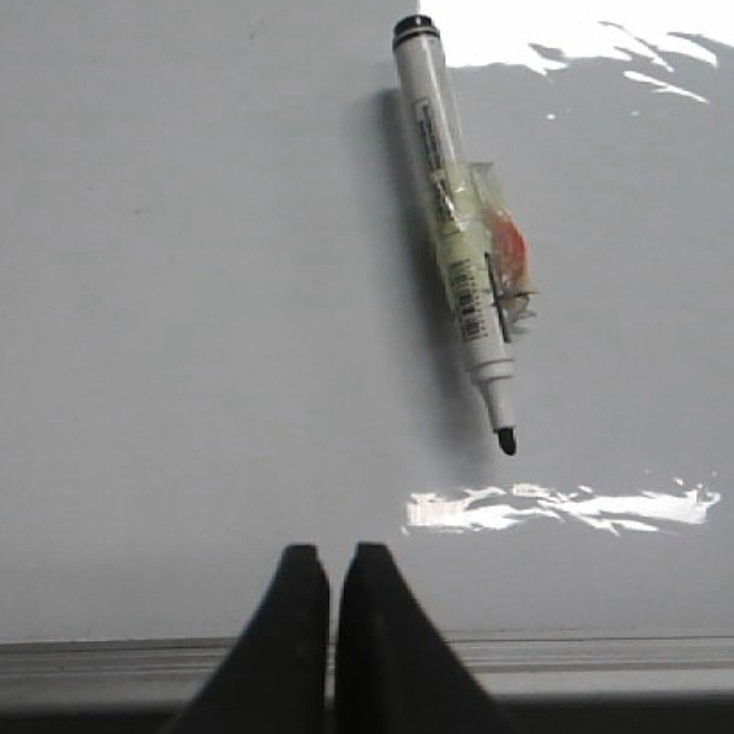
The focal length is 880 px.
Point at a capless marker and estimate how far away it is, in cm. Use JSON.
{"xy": [456, 252], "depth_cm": 26.7}
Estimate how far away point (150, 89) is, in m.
0.30
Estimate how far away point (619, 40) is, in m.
0.31
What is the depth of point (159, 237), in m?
0.29
